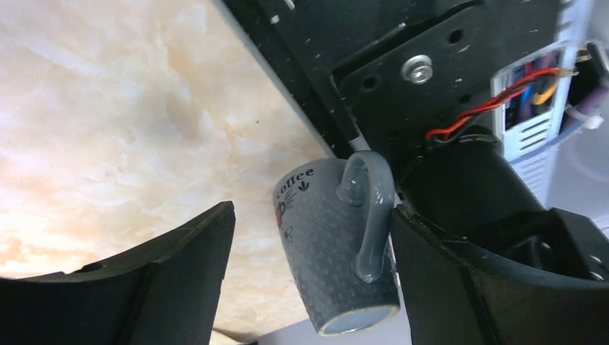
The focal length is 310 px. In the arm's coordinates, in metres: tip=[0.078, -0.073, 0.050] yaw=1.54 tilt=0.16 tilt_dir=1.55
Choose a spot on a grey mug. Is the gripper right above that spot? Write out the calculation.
Grey mug: pixel (332, 195)
Spot straight below the gripper: (296, 144)
Offset right in the picture ~ 0.014 m
Offset up in the picture ~ -0.008 m
Picture right, in the arm's axes = (cos(yaw), sin(yaw)) = (cos(1.54), sin(1.54)) = (0.031, 1.000)
Picture up, in the arm's axes = (-sin(yaw), cos(yaw)) = (-1.000, 0.031)
Move = offset right * picture right + offset up * picture up = 0.014 * (0.031, 1.000) + (-0.008) * (-1.000, 0.031) = (0.008, 0.014) m
Target = tip + move = (0.078, -0.073) + (0.008, 0.014) = (0.086, -0.059) m
Distance to move = sqrt(0.008**2 + 0.014**2) = 0.016 m
Lined up (within 0.02 m)? 0.016 < 0.02, so yes
